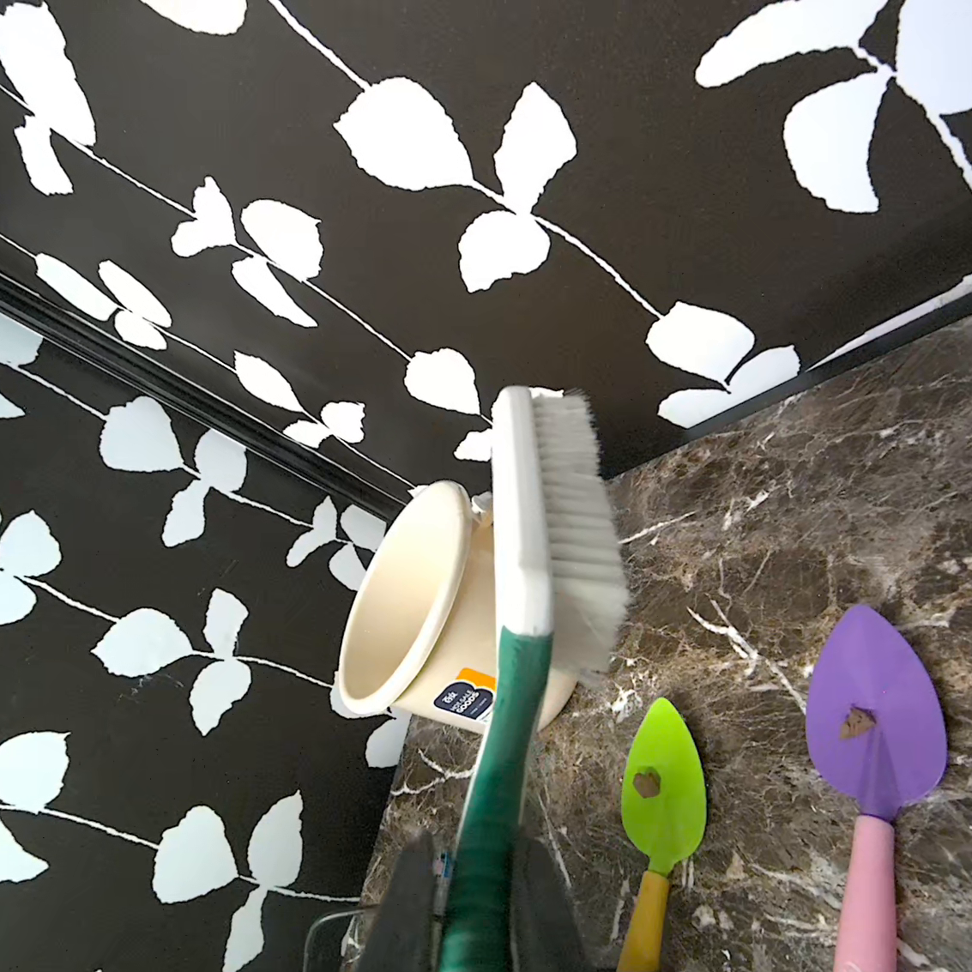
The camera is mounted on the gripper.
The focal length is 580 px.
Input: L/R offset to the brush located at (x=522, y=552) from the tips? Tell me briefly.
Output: Probably 1.1 centimeters right.
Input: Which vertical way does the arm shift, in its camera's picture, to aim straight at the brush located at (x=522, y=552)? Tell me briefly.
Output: Head up to aim at the brush located at (x=522, y=552).
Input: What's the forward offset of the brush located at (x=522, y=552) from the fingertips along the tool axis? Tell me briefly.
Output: 4.8 centimeters forward.
